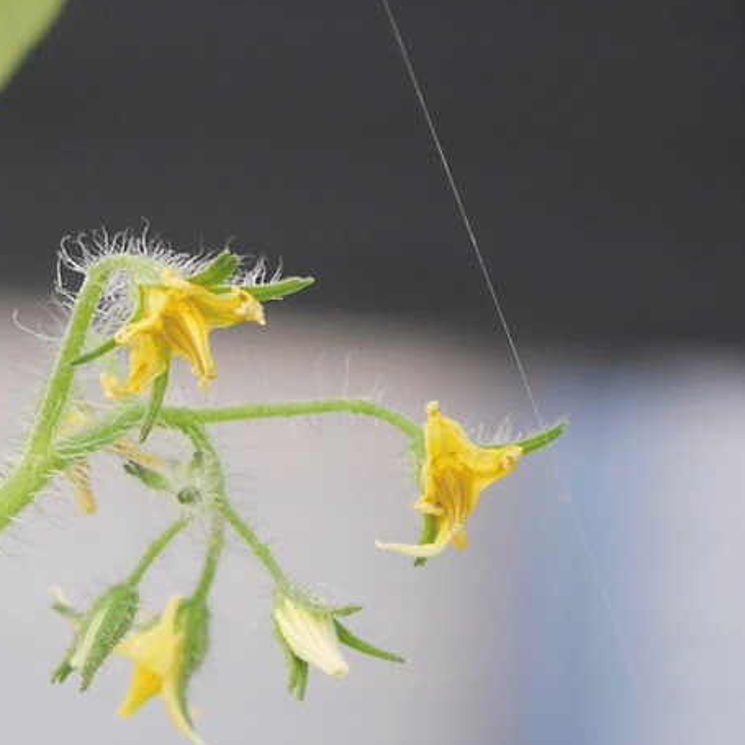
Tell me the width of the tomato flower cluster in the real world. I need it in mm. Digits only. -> 52
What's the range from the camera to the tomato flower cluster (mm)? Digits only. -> 178
